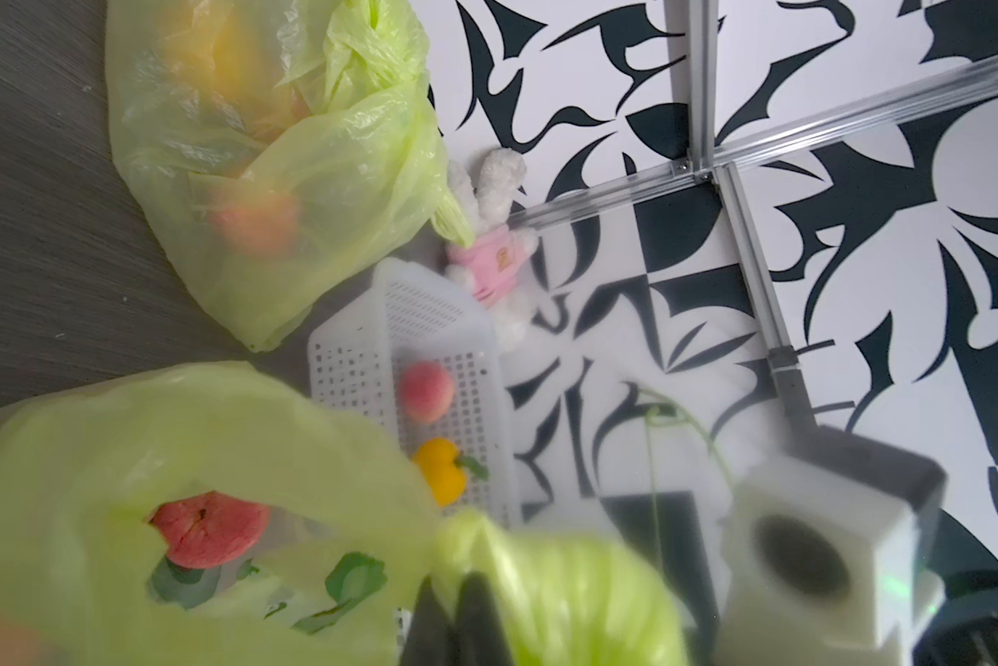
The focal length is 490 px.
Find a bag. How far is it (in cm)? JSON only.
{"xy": [280, 153], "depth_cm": 30.8}
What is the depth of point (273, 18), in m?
0.285
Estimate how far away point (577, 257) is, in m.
0.887
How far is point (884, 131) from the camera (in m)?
0.709
